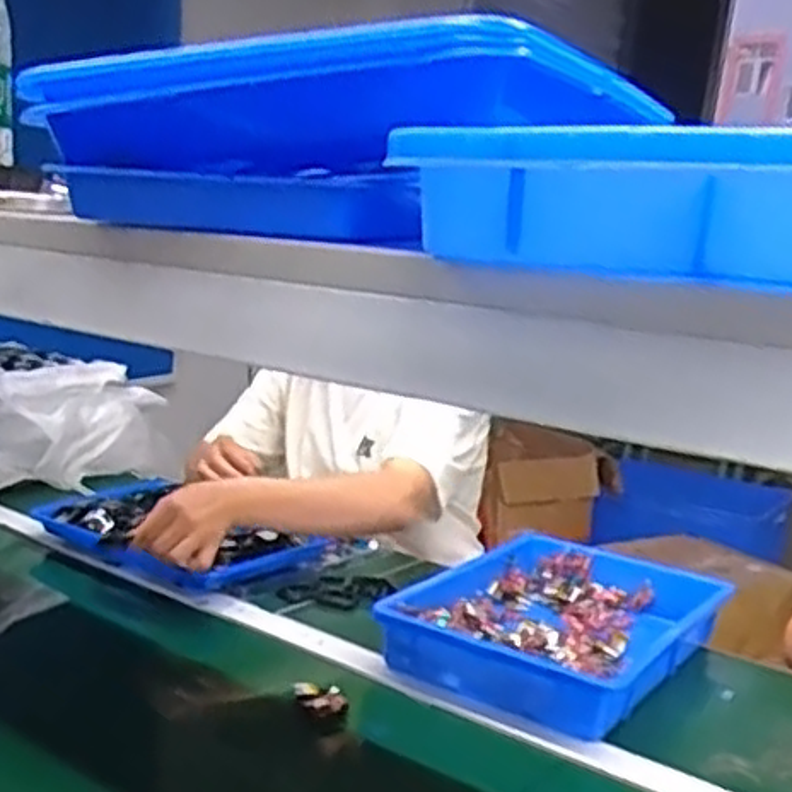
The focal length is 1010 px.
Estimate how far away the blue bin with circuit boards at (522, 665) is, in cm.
105.5
